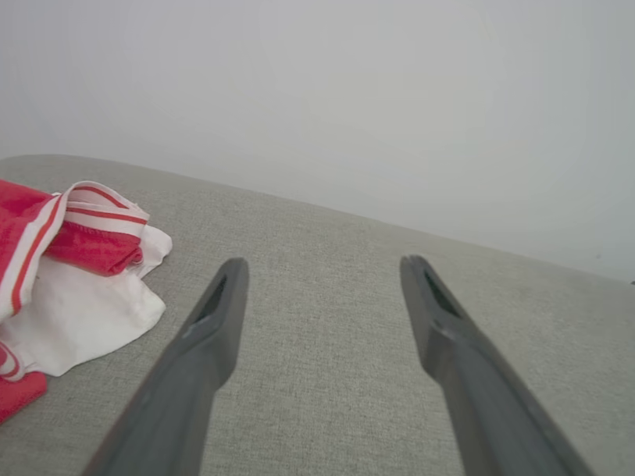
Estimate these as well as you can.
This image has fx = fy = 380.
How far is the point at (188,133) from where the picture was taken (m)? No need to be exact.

0.54

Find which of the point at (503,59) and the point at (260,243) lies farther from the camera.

point at (503,59)

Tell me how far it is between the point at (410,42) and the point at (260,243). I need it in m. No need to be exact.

0.33

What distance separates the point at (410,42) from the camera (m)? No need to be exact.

0.48

